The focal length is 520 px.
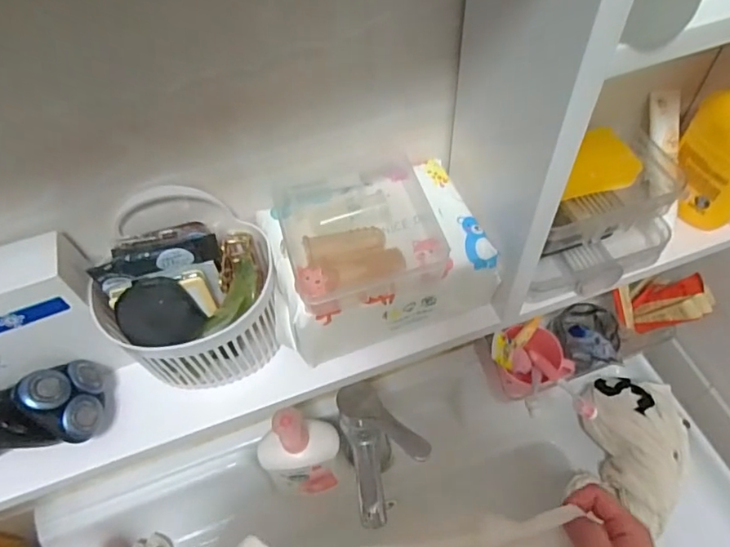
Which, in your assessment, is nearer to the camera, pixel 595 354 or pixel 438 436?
pixel 595 354

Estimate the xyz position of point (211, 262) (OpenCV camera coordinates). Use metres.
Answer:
(-0.104, -0.007, 0.353)

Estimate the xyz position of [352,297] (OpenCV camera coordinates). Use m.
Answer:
(-0.008, 0.016, 0.341)

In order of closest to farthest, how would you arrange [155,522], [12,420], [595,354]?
[12,420] < [595,354] < [155,522]

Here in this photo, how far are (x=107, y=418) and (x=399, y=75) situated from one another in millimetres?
321

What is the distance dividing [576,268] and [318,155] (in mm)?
221

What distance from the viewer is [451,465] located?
28.19 inches

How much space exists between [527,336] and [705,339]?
223 millimetres

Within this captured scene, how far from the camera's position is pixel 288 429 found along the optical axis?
0.56 m

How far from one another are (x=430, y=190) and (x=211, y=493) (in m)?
0.52

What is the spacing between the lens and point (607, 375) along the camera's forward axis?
0.72 meters

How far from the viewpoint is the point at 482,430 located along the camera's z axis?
71.7cm

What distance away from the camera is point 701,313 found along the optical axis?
0.59 meters

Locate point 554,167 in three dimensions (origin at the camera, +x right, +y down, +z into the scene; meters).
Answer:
(0.102, -0.057, 0.281)

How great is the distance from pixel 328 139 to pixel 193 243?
12.0cm

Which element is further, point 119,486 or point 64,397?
point 119,486

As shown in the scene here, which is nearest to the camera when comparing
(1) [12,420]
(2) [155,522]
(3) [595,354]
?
(1) [12,420]

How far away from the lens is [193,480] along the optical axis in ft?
2.17

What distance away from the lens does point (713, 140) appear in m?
0.40

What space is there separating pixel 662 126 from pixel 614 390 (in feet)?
1.22

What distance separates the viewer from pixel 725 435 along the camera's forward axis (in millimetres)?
665

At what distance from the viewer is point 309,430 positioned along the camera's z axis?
60.4 centimetres
